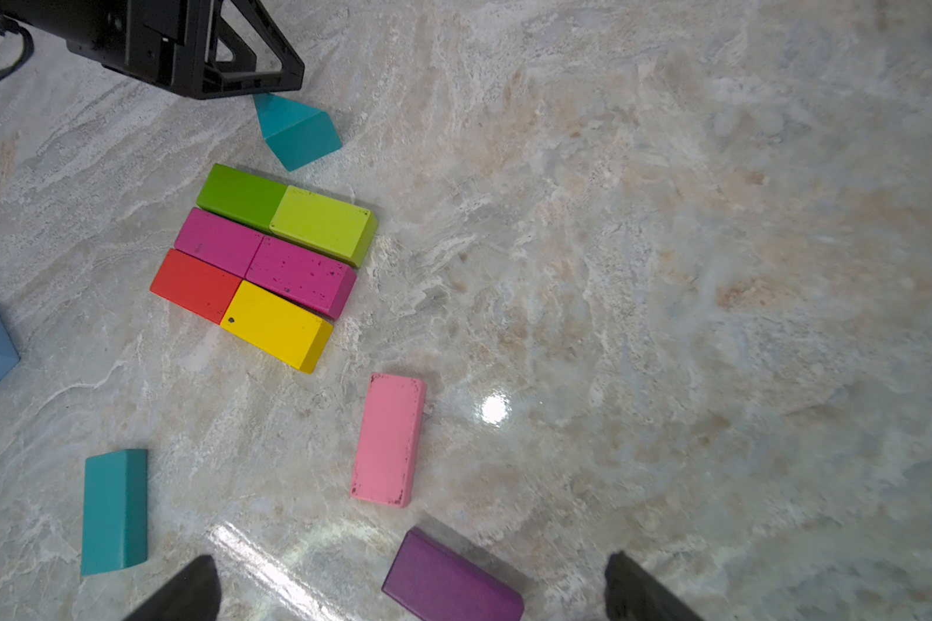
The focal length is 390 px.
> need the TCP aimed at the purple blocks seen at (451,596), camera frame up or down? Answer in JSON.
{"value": "down"}
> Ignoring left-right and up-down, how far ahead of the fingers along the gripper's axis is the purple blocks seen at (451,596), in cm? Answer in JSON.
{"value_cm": 5.1}
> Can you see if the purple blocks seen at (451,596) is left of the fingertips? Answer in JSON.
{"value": false}
